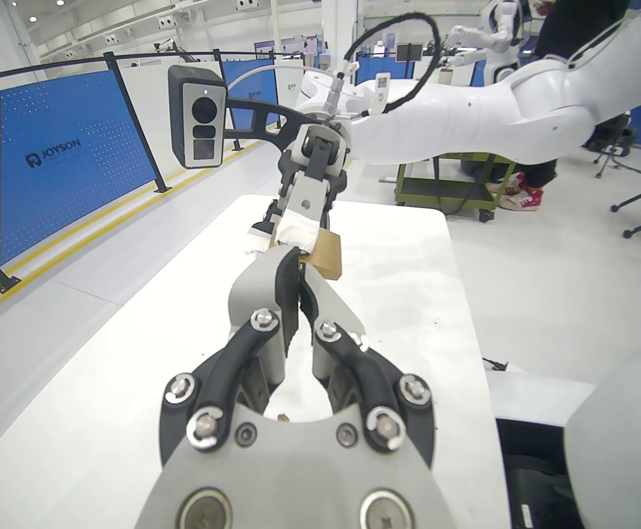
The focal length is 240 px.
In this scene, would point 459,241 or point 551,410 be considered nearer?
point 551,410

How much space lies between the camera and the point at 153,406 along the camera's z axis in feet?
0.971

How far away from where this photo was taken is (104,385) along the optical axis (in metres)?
0.318

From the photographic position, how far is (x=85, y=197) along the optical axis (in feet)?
5.797

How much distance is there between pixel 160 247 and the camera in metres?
1.675

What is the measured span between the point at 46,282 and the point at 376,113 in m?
2.092

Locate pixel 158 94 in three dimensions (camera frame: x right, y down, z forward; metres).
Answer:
(-1.348, -1.607, 2.128)

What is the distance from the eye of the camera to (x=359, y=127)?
0.264 metres

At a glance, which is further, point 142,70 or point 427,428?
point 142,70

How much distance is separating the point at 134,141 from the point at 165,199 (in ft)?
1.765

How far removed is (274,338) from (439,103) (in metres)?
0.327

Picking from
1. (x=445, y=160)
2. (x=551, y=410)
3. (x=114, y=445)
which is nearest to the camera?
(x=114, y=445)

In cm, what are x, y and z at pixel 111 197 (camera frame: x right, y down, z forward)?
(-162.5, -58.9, 195.8)

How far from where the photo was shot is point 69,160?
1.603 metres

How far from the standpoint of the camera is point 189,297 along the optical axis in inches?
17.22

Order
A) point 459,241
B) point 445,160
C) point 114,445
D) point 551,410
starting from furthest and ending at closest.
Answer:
point 445,160 → point 459,241 → point 551,410 → point 114,445

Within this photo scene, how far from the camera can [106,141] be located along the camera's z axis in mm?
1809

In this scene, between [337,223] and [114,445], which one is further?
[337,223]

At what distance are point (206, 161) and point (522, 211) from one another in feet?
7.896

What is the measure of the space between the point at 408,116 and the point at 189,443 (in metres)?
0.332

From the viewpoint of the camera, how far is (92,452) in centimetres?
25.4

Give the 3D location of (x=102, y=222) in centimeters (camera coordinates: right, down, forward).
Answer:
(-165.6, -37.1, 190.4)

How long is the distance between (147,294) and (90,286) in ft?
4.470
